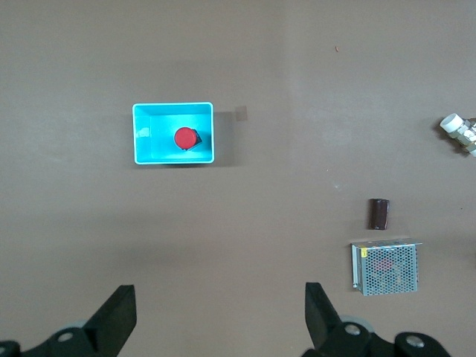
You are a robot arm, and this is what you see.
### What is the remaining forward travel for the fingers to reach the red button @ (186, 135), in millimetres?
348

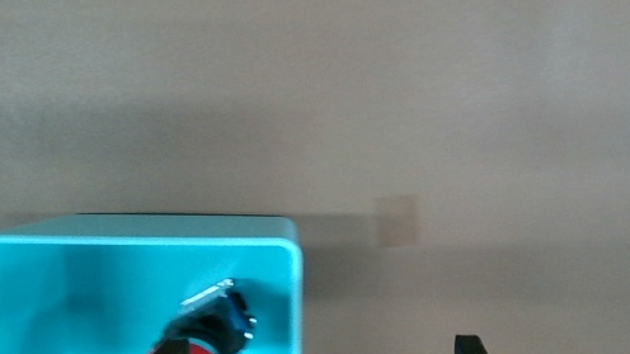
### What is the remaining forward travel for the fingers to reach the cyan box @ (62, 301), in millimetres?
98

